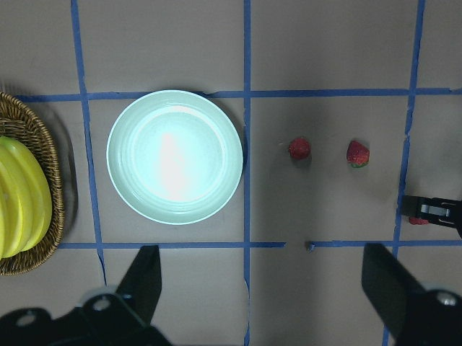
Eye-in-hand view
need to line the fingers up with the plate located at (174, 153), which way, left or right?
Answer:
left
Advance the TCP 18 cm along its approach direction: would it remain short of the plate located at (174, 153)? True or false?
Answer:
true
